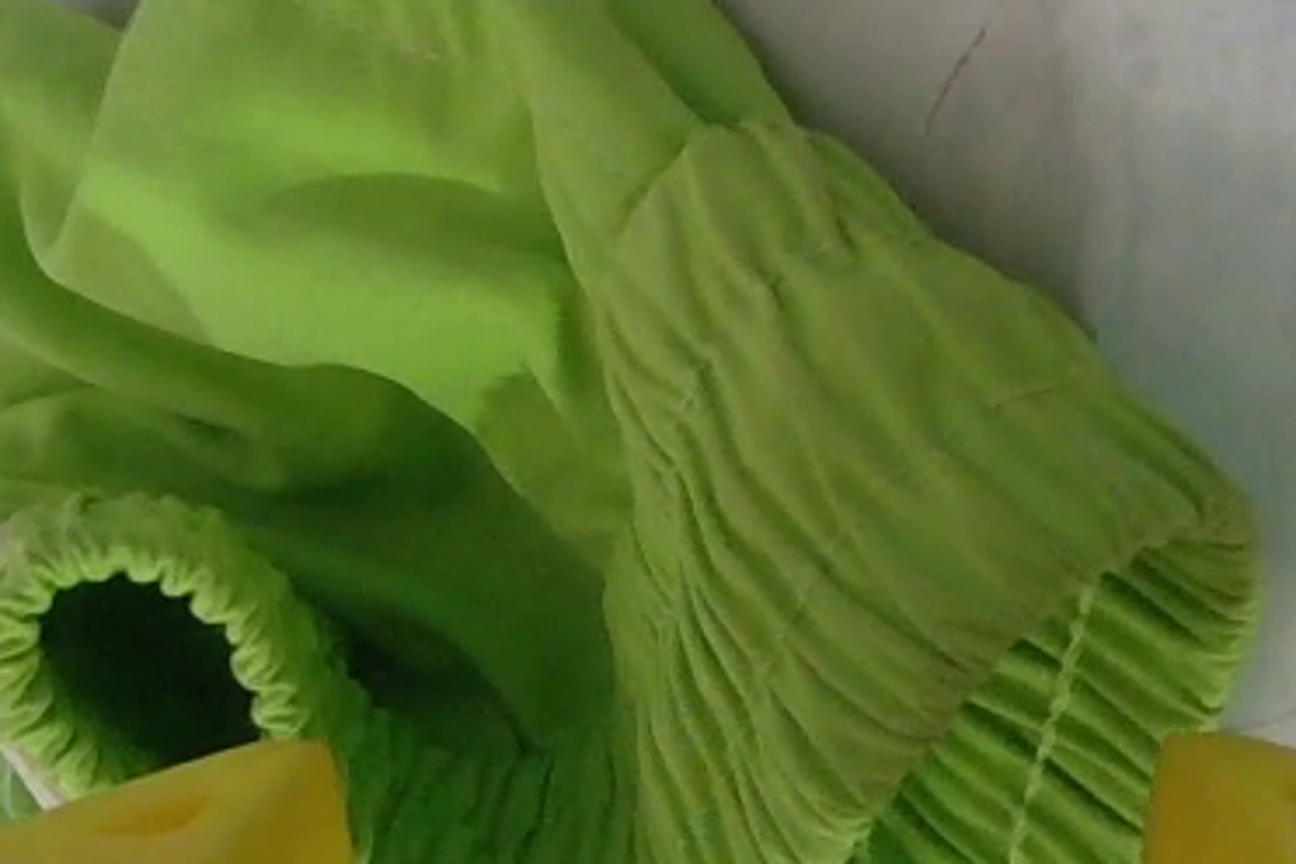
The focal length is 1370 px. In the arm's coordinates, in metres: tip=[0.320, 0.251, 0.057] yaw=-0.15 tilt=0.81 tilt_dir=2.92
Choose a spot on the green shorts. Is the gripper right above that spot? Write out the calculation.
Green shorts: pixel (632, 569)
Where the gripper would land: (826, 749)
Error right in the picture ≈ -0.030 m
Error up in the picture ≈ -0.003 m
Picture right, in the arm's axes = (cos(yaw), sin(yaw)) = (cos(-0.15), sin(-0.15)) = (0.989, -0.149)
Picture up, in the arm's axes = (-sin(yaw), cos(yaw)) = (0.149, 0.989)
Move = error right × picture right + error up × picture up = -0.030 × (0.989, -0.149) + (-0.003) × (0.149, 0.989) = (-0.030, 0.002) m
New position = tip + move = (0.320, 0.251) + (-0.030, 0.002) = (0.290, 0.253) m
Distance to move = √((-0.030)² + 0.002²) = 0.030 m
Lined up (within 0.02 m)? 0.030 ≥ 0.02, so no
